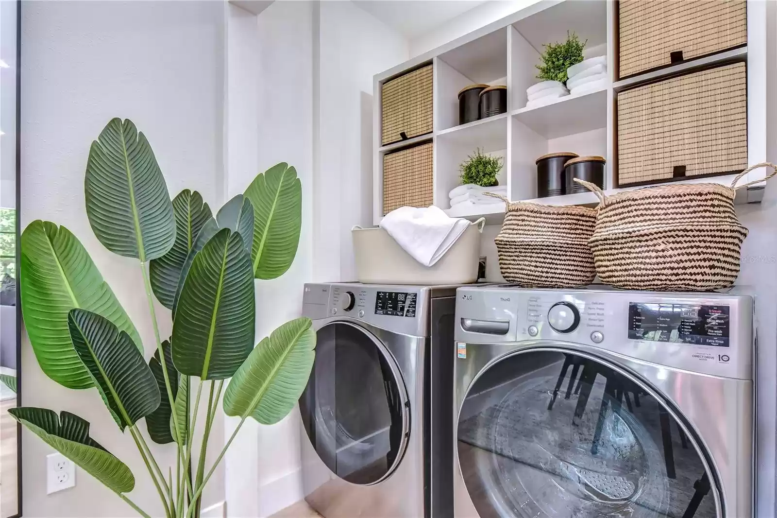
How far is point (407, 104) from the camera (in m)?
1.983
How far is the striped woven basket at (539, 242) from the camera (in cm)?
130.2
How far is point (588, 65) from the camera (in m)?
1.478
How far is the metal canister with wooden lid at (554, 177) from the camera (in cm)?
157.1
